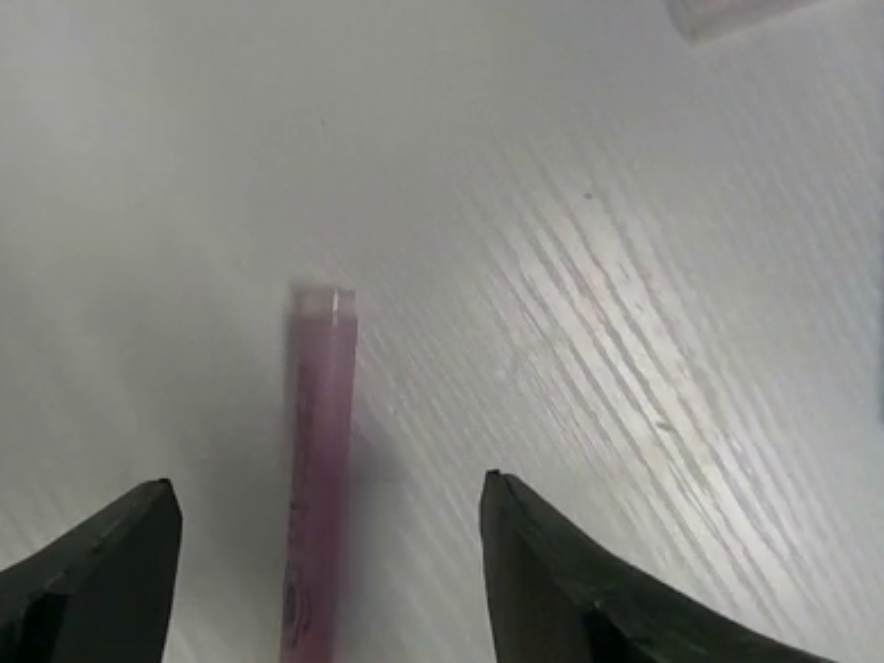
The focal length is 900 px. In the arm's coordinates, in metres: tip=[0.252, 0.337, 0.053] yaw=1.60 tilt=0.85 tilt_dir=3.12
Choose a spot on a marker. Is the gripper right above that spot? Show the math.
Marker: pixel (322, 326)
Spot straight below the gripper: (323, 469)
Offset right in the image ~ 0.001 m
Offset up in the image ~ 0.029 m
Image right, in the arm's axes = (cos(yaw), sin(yaw)) = (cos(1.60), sin(1.60)) = (-0.029, 1.000)
Image up, in the arm's axes = (-sin(yaw), cos(yaw)) = (-1.000, -0.029)
Move = offset right * image right + offset up * image up = 0.001 * (-0.029, 1.000) + 0.029 * (-1.000, -0.029) = (-0.029, 0.000) m
Target = tip + move = (0.252, 0.337) + (-0.029, 0.000) = (0.223, 0.337) m
Distance to move = sqrt((-0.029)**2 + 0.000**2) = 0.029 m
Lined up (within 0.02 m)? 0.029 >= 0.02, so no
